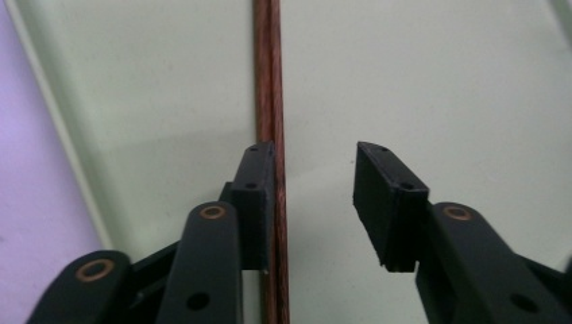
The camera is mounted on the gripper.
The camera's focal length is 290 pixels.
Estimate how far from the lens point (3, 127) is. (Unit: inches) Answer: Around 3.9 inches.
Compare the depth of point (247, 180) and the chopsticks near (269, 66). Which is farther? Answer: The chopsticks near (269, 66).
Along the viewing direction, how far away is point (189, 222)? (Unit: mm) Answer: About 68 millimeters.
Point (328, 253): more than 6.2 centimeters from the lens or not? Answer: Yes.
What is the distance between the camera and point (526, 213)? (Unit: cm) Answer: It's about 19.0 centimeters away.
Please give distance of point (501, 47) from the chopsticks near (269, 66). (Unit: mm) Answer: Estimated: 191 millimeters.
